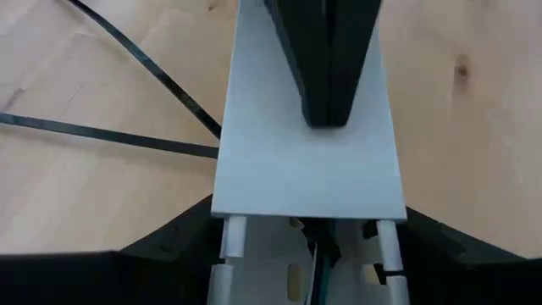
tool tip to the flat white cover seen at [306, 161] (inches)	1.2
